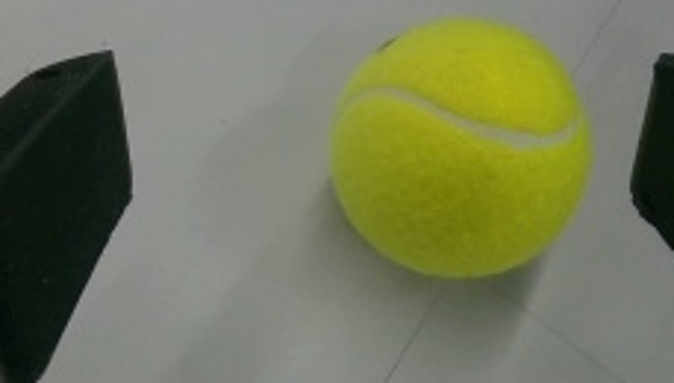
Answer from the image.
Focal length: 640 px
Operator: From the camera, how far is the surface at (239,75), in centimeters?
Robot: Maybe 20.5 cm.
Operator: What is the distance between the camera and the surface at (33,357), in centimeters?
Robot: That's 7.7 cm.
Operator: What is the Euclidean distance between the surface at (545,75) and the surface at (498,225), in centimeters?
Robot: It's about 3.6 cm.
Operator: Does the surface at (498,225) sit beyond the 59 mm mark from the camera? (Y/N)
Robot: Y
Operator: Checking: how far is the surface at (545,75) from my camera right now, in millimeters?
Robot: The depth is 145 mm.
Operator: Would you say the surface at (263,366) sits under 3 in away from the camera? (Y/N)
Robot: N
